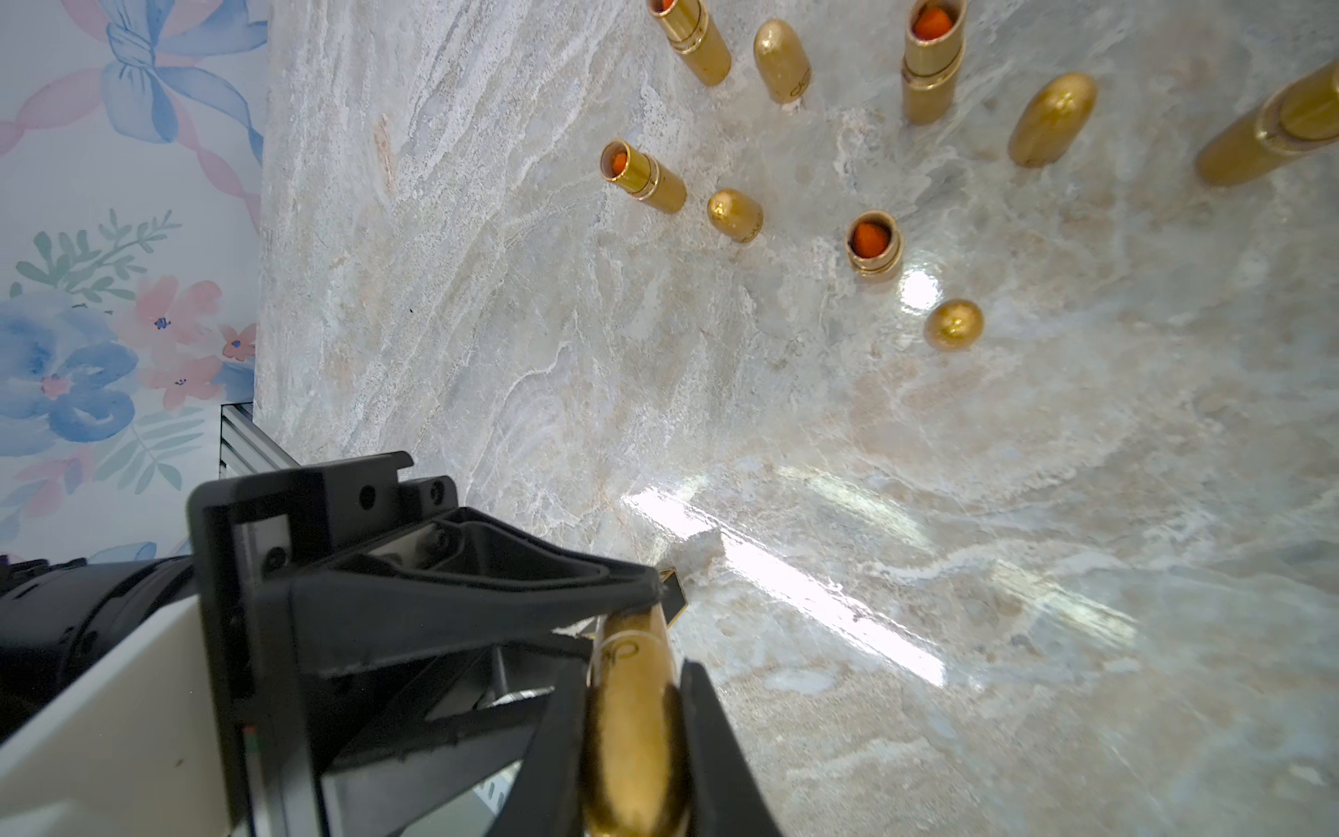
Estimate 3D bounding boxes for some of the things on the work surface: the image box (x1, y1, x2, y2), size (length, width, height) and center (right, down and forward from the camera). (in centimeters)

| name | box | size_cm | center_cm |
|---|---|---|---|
| gold lipstick cap | [1008, 73, 1098, 167] | [1.8, 1.6, 3.6] | [13.5, -9.6, 17.5] |
| gold lipstick cap | [754, 19, 812, 105] | [1.7, 1.6, 3.7] | [5.1, -14.4, 21.0] |
| gold lipstick cap | [707, 188, 764, 243] | [1.6, 1.6, 3.7] | [3.4, -8.8, 22.5] |

